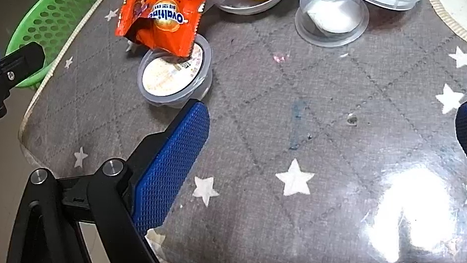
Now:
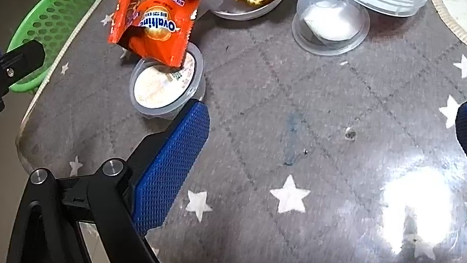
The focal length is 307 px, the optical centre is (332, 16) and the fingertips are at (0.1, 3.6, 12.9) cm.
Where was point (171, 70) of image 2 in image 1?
[179, 61]
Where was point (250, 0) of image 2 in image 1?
out of view
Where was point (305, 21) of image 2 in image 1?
[308, 14]
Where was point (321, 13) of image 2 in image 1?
[324, 6]
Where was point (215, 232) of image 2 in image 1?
[222, 217]
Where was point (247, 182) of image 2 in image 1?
[254, 166]
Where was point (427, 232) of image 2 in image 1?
[427, 212]
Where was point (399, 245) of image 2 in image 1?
[401, 225]
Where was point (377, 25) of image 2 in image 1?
[376, 19]
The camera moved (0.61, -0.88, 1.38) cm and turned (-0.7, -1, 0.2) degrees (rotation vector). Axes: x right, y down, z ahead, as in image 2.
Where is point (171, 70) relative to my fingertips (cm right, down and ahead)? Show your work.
Same point in image 1: (179, 61)
Lens distortion: too large to triangulate
Estimated depth ≈ 20.9 cm
Right of the camera ≈ -12.3 cm
Down from the camera ≈ 4.2 cm
From the fingertips = (right, down, depth) - fingertips = (-12.3, 4.2, 20.9) - (0.1, 3.6, 12.9) = (-12.4, 0.6, 8.0) cm
Between the fingers? no
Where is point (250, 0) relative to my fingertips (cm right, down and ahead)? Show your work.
Same point in image 1: out of view, so can't triangulate
Estimated depth ≈ 26.7 cm
Right of the camera ≈ -7.4 cm
Down from the camera ≈ -1.4 cm
From the fingertips = (right, down, depth) - fingertips = (-7.4, -1.4, 26.7) - (0.1, 3.6, 12.9) = (-7.5, -5.0, 13.8) cm
Between the fingers? no
